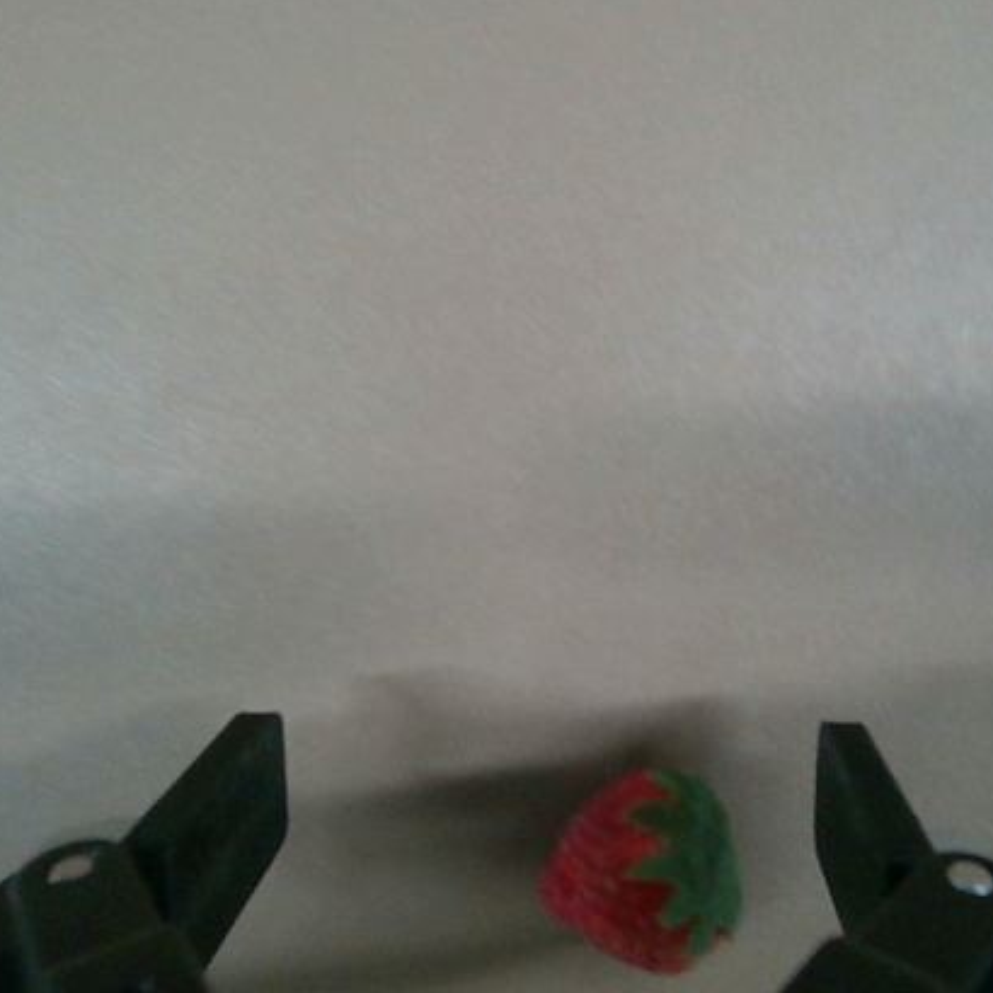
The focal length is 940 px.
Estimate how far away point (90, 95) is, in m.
0.171
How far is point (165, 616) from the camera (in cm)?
16.9
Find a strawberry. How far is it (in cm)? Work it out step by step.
Location: (643, 870)
Opposite edges: (569, 824), (740, 909)
Apparent size = √((740 − 569)² + (909 − 824)²) = 191 px
Real size ≈ 3.3 cm
Distance = focal length × real size ÷ apparent size = 940 × 3.3 ÷ 191 = 16.2 cm
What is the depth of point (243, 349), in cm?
17.2
